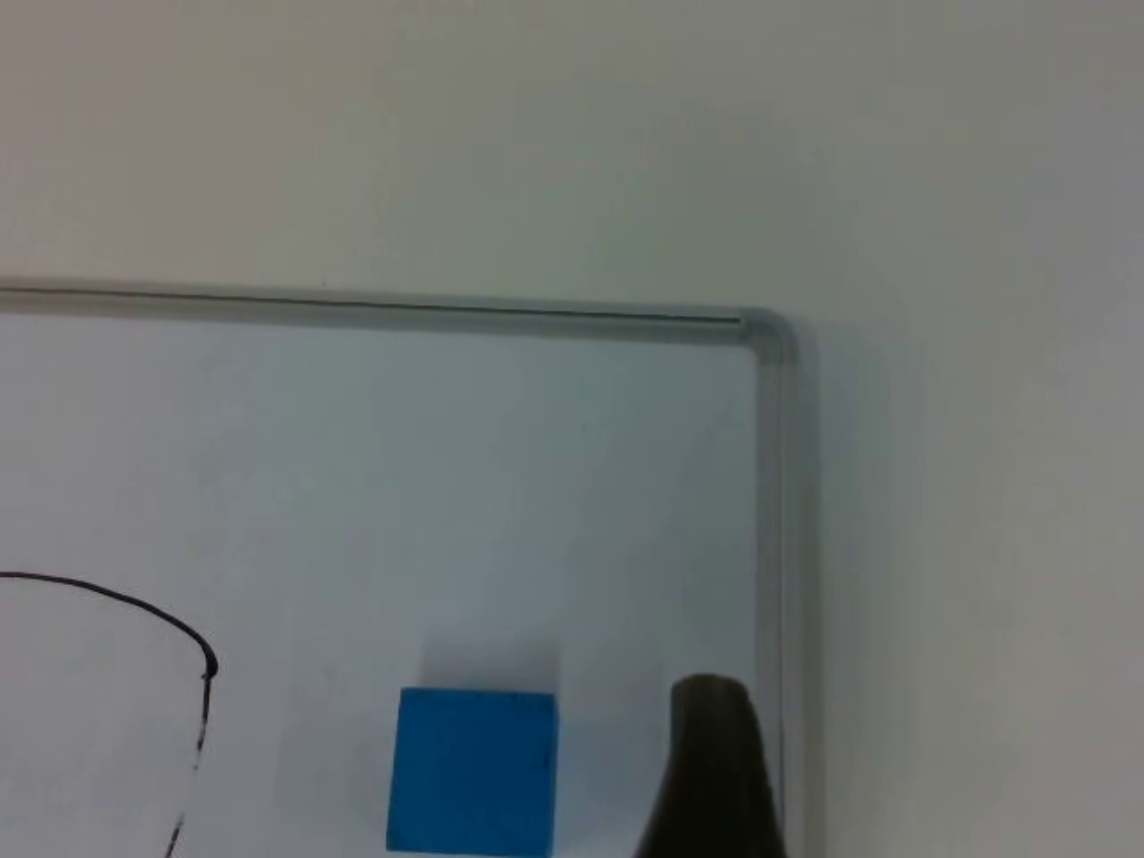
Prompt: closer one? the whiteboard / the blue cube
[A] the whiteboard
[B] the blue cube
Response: B

